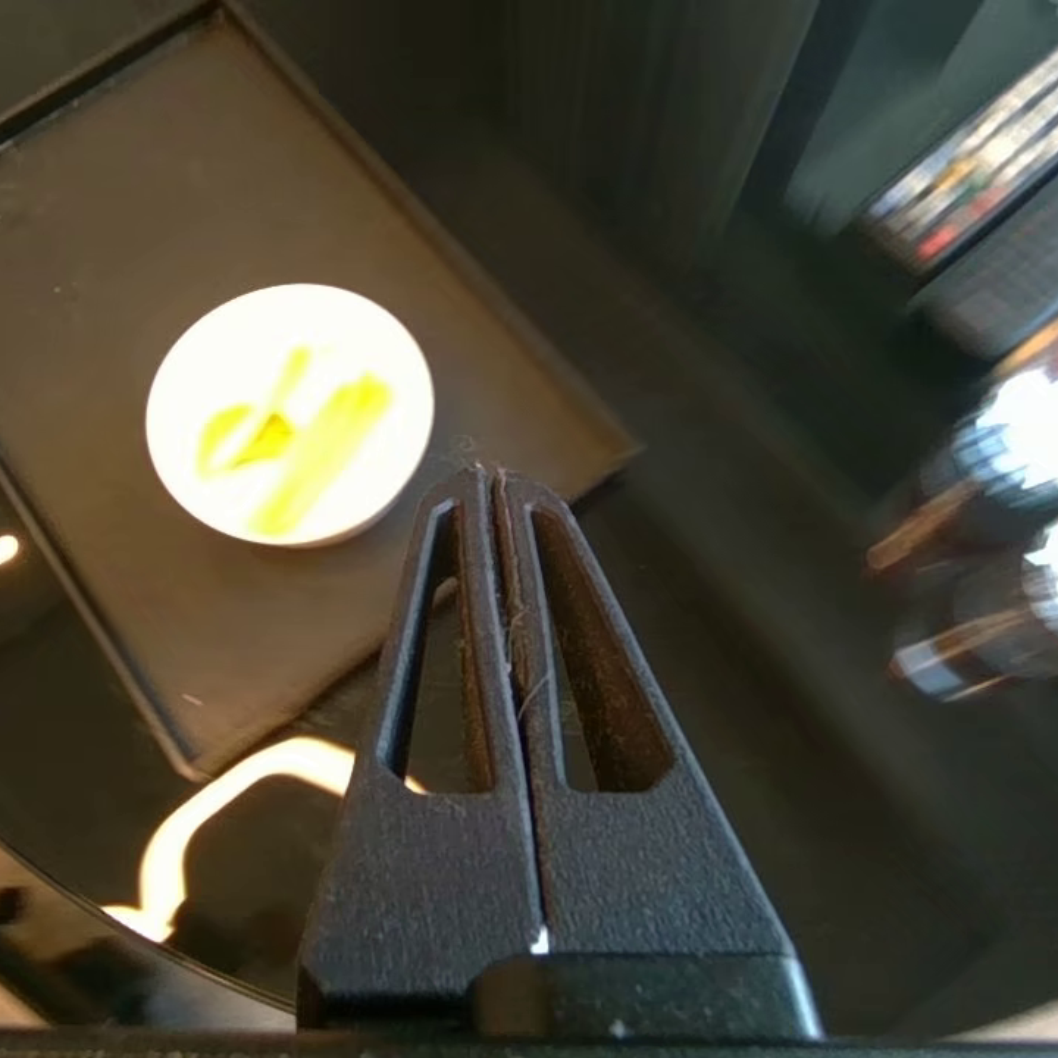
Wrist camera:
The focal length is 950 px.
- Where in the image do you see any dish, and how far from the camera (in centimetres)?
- (290,413), 45.5 cm
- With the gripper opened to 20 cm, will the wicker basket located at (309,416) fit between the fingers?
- There isn't a wicker basket in this view.
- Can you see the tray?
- yes
